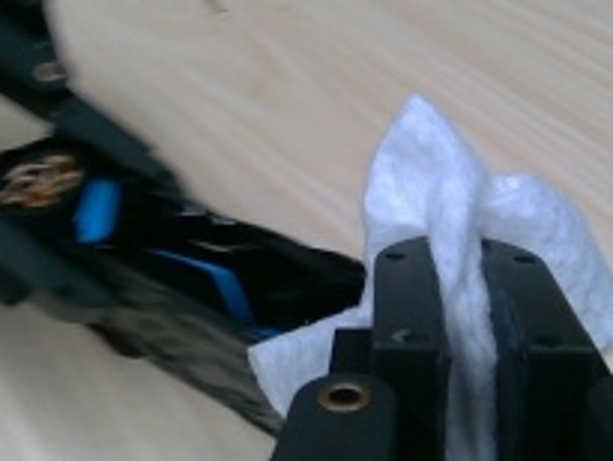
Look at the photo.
When you look at this picture and think about how far things are from the camera, which would you say is nearer, the spot at <509, 139> or the spot at <58, 151>?
the spot at <58, 151>

Let me know the depth of the spot at <174, 112>.
about 273 mm

quick q: the spot at <237, 279> farther from cam than the spot at <470, 91>? Reply YES or NO.
NO

Please tell me the depth of the spot at <136, 76> as seen from the camera.
about 293 mm

